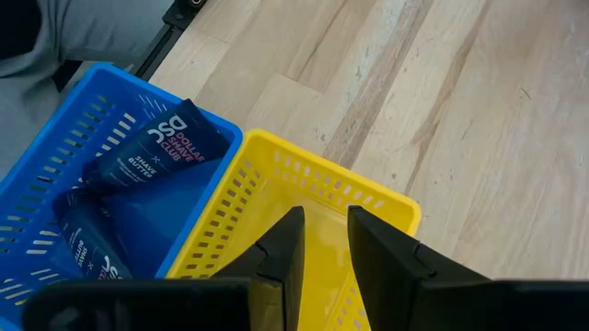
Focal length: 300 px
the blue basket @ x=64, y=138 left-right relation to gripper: left
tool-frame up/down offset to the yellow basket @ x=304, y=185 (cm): 3.1 down
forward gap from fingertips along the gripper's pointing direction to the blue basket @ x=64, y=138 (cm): 8.8
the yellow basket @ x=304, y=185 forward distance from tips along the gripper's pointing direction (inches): 3.9
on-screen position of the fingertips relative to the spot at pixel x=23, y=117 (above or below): below
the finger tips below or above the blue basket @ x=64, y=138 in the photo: below
